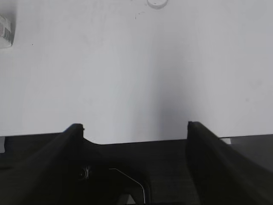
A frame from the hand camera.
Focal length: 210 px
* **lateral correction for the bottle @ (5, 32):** Left.
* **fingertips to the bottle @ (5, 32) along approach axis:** 29.6 centimetres.
